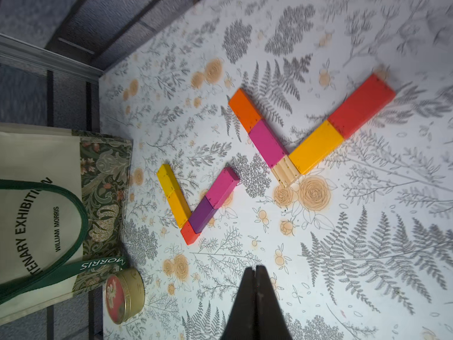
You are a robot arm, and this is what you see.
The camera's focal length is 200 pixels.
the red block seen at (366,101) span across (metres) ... 0.031
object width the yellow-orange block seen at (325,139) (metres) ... 0.030
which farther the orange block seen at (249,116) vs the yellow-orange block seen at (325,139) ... orange block
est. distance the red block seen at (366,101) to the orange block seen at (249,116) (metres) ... 0.146
